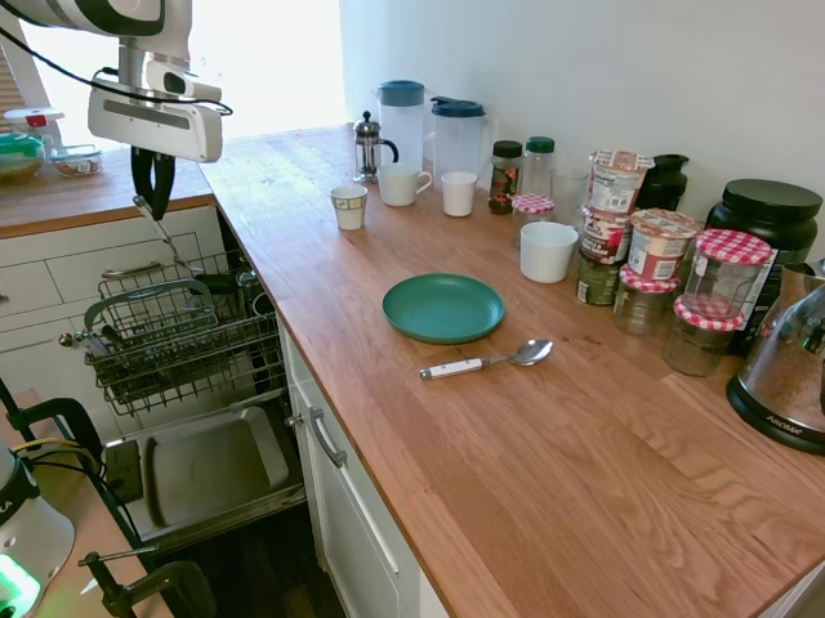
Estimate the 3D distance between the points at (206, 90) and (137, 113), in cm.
11.2
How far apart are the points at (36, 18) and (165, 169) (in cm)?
21.1
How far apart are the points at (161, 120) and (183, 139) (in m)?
0.043
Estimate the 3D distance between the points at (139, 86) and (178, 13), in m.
0.105
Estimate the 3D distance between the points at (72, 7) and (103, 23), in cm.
3.0
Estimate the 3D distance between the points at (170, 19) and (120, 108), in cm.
14.5
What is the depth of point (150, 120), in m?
0.686
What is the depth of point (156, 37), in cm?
63.4
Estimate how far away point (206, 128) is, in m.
0.669
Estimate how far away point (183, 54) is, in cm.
66.8
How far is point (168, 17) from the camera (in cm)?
63.4
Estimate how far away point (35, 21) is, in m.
0.609
